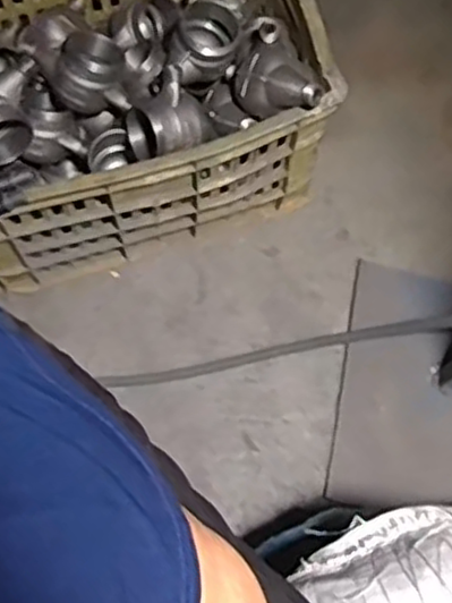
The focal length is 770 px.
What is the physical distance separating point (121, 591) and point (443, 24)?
126.6cm

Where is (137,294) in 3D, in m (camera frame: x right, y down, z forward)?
(-0.132, -0.011, 1.137)

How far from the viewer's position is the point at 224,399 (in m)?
1.09

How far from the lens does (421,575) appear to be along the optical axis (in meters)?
0.62

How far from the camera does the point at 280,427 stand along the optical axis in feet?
3.54

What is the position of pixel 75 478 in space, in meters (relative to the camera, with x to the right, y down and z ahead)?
(-0.041, 0.048, 0.208)

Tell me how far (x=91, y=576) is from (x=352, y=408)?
905 mm

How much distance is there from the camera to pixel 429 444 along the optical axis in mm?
1063

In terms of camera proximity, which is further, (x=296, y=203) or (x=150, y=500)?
(x=296, y=203)

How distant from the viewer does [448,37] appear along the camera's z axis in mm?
1290

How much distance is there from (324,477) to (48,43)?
2.237ft

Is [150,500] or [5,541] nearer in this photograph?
[5,541]

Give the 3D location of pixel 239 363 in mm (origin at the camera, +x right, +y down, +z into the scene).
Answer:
(19, 88, 1103)

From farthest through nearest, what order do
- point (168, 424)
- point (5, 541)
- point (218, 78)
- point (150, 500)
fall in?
point (168, 424) → point (218, 78) → point (150, 500) → point (5, 541)

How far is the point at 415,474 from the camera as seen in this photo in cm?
105.2

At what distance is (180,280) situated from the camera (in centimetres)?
114.9

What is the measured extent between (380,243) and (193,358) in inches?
12.88

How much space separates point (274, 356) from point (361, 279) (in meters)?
0.17

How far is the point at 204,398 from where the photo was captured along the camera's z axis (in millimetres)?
1084

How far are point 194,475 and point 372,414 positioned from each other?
26.0cm

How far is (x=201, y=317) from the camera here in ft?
3.69

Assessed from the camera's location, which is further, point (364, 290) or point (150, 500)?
point (364, 290)

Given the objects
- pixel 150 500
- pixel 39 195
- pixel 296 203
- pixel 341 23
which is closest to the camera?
pixel 150 500
